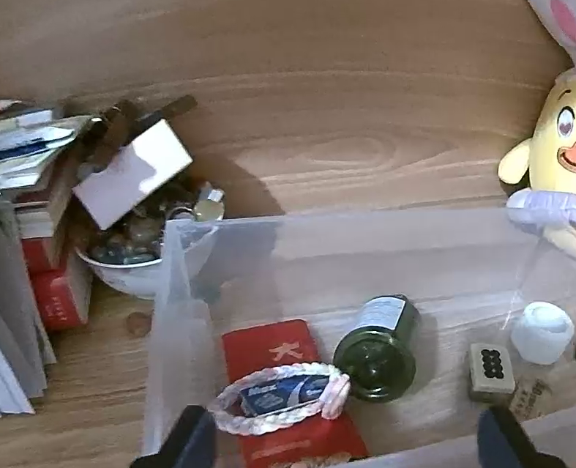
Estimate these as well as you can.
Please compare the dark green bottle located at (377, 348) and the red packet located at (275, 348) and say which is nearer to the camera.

the dark green bottle

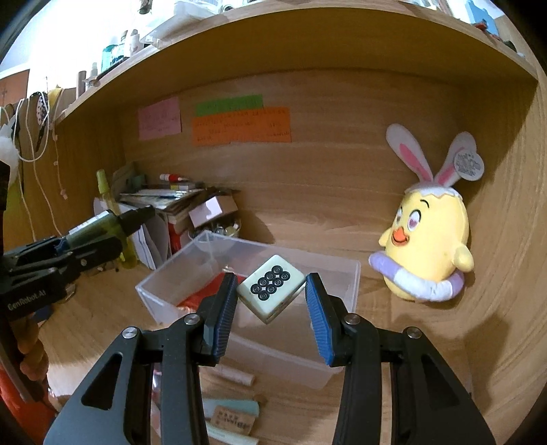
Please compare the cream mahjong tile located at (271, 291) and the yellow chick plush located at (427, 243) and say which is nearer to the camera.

the cream mahjong tile

